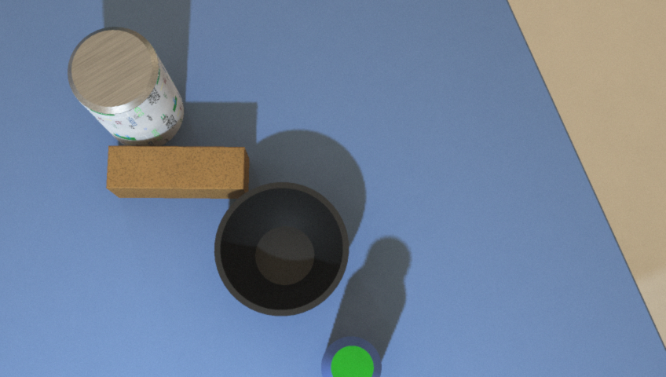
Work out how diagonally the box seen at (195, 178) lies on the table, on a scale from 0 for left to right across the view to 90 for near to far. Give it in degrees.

0

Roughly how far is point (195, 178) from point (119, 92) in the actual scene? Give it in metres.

0.101

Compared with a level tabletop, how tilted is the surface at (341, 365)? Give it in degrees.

0

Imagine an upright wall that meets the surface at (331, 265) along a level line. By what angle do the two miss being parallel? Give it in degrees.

28

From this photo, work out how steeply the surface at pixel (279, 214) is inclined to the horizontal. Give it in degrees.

51

